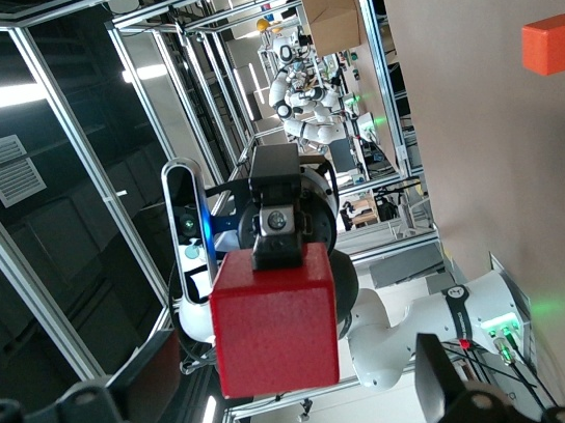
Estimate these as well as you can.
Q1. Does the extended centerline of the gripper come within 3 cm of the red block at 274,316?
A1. Yes.

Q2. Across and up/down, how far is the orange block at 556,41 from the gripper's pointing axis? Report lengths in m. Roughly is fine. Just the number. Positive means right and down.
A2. (0.26, -0.19)

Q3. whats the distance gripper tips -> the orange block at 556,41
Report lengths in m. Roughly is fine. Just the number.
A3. 0.43

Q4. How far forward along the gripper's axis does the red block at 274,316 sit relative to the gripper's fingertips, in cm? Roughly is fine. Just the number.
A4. 2

